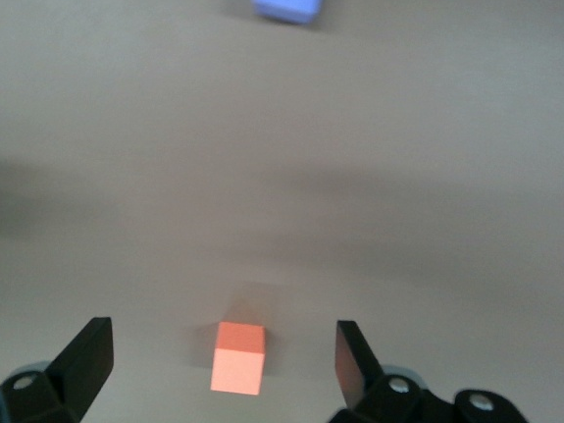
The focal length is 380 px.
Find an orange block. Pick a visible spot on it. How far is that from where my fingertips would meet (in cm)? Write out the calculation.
Where the fingertips would meet: pixel (227, 327), depth: about 16.4 cm
Orange block: pixel (240, 346), depth: about 47.6 cm
Ahead = object depth - fingertip depth = 47.6 - 16.4 = 31.2 cm
Right of the fingertips: about -0.4 cm
Down from the fingertips: about 13.9 cm
Total distance = sqrt(ahead^2 + right^2 + down^2) = sqrt(31.2^2 + (-0.4)^2 + 13.9^2) = 34.2 cm
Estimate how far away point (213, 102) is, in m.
0.443
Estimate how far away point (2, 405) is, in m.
0.097
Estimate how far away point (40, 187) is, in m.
0.472
